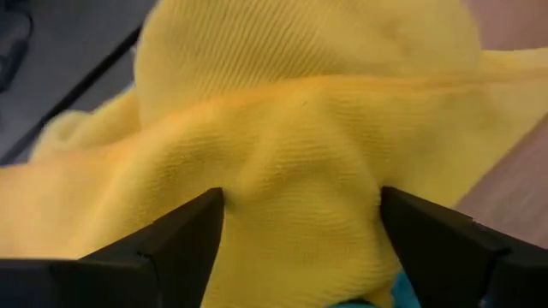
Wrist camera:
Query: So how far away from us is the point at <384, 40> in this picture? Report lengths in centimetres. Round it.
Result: 10 centimetres
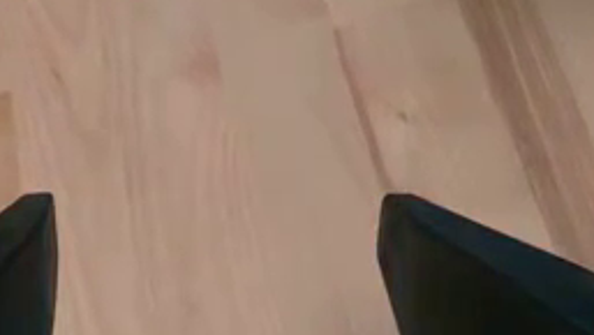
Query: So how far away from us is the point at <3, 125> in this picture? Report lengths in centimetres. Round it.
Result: 31 centimetres
